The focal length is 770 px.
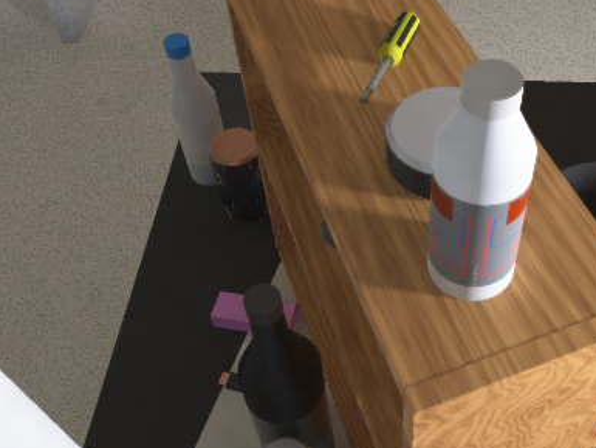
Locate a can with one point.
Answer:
(239, 175)

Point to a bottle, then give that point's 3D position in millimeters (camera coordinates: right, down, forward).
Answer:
(192, 107), at (-131, -148, 1001)

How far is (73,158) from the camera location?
6.987 ft

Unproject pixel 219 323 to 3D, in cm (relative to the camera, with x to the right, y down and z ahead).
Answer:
(-9.2, 11.9, 95.8)

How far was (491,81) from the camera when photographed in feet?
1.175

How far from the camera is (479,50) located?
7.400 ft

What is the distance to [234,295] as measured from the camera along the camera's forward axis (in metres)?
0.964

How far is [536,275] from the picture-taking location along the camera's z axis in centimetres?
46.8

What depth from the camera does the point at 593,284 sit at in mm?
459

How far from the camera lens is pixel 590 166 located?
0.919 meters

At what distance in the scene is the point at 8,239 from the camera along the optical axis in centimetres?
197.9

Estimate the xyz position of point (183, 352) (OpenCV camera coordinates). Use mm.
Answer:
(-133, 152, 951)
